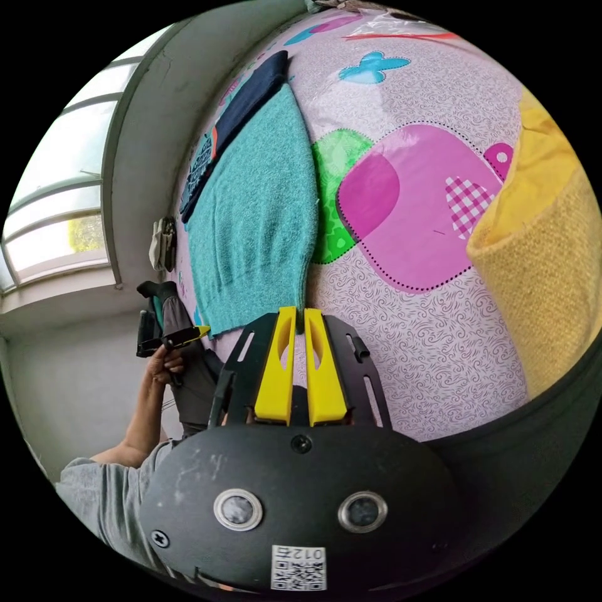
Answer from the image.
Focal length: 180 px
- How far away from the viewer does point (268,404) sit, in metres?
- 0.061 m
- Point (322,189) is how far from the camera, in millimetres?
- 164 mm
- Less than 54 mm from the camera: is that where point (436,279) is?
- No
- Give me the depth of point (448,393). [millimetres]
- 110 mm
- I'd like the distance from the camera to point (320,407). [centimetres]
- 6.1 cm
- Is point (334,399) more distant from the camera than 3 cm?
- Yes
